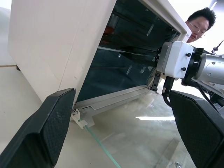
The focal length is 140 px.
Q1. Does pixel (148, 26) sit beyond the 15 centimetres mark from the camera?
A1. Yes

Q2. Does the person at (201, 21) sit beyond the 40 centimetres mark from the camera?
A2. Yes

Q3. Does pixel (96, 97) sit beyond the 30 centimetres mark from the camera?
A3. No

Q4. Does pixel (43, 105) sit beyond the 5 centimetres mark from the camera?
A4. Yes

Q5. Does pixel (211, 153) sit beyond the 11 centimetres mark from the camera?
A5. No

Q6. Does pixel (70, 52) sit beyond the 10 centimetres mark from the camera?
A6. Yes

